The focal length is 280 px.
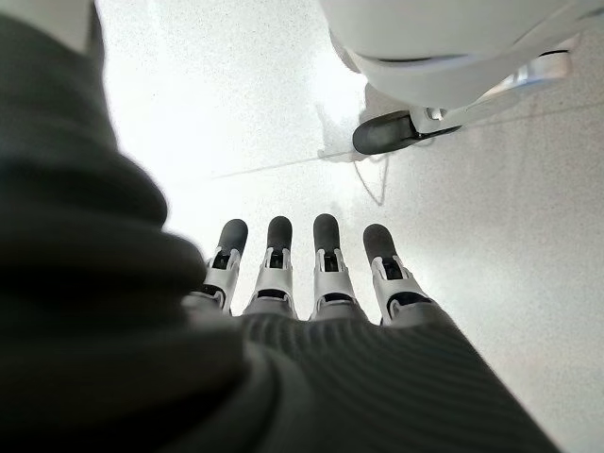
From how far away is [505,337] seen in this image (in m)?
0.505

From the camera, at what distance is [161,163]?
24.56 inches

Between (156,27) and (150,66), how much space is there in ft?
0.240

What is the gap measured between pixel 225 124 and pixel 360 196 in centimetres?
30.7

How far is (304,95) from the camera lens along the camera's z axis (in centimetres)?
51.9

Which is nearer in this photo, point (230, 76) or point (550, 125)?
point (550, 125)

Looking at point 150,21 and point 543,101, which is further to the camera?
point 150,21

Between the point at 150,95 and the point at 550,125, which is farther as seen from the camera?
the point at 150,95

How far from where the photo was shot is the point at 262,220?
0.589m

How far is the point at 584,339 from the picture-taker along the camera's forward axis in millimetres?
468

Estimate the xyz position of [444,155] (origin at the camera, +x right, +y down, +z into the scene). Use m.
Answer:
(0.281, -0.127, 0.476)

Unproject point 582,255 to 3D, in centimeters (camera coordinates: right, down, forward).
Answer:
(49.1, 4.1, 44.7)

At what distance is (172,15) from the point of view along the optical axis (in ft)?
1.806

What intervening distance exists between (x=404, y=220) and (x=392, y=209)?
29 millimetres

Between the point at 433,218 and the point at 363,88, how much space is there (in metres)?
0.260

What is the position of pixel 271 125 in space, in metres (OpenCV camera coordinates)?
(-0.015, -0.204, 0.547)

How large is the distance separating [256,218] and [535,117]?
497mm

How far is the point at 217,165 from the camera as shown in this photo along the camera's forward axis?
1.944 feet

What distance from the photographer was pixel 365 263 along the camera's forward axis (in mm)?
548

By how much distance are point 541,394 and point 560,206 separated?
1.141 feet

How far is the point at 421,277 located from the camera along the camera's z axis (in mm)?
526
